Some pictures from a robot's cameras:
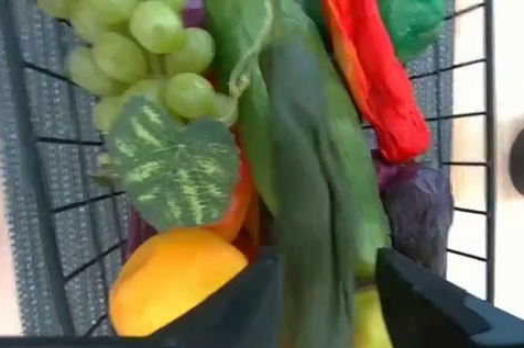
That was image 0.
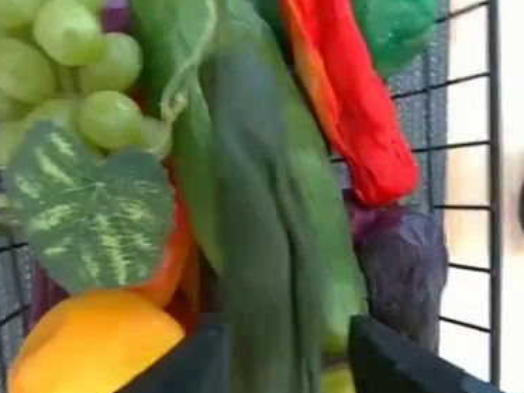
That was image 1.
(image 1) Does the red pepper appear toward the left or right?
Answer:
right
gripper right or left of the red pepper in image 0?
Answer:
left
